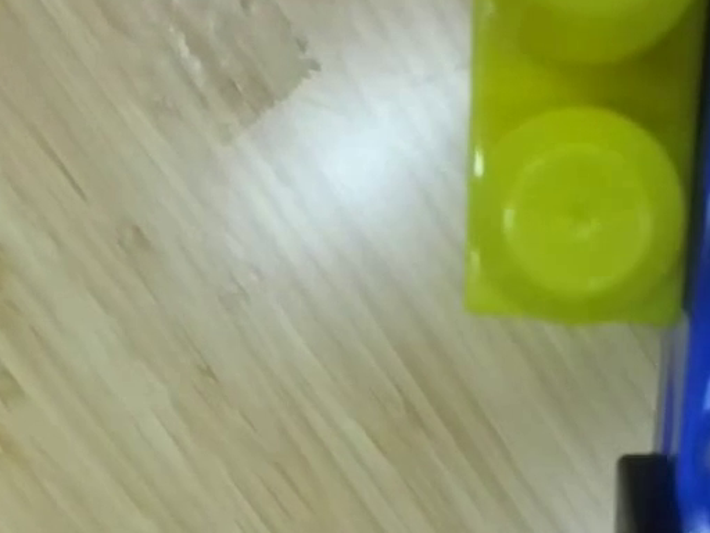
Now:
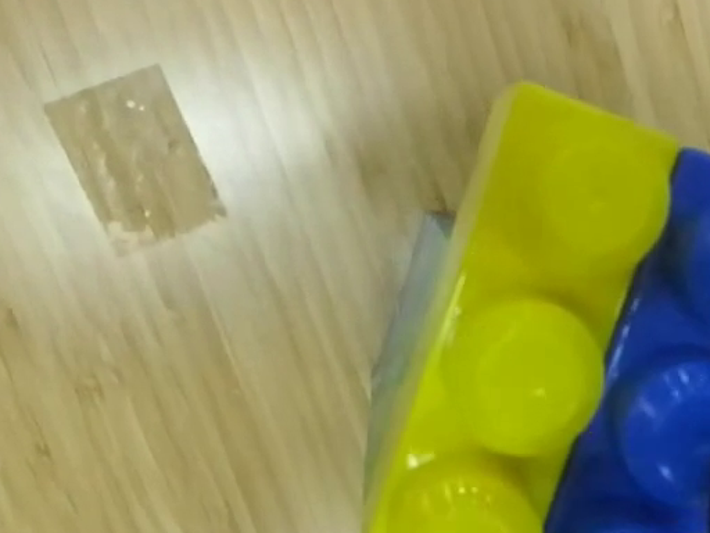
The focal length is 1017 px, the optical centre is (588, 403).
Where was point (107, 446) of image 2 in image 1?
[265, 352]
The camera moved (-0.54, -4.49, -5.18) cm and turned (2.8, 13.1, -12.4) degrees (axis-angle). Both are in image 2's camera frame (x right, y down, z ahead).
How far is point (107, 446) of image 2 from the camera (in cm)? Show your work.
Same point in image 1: (265, 352)
Lens distortion: small
With the camera's turn undone = (265, 352) rotated by (-2.8, -13.1, 12.4) degrees = (3, 297)
Disparity in y = 297 - 446 = -149 px
Pixels from centre = 297 - 403 = -106 px
Depth = (focal length * move down - pixels from centre * move ahead) / disparity = (1017 * (-4.49) - (-106) * (-5.18)) / (-149) = (-4566.33 - 549.08) / (-149) = -5115.41 / (-149) = 34.3 cm
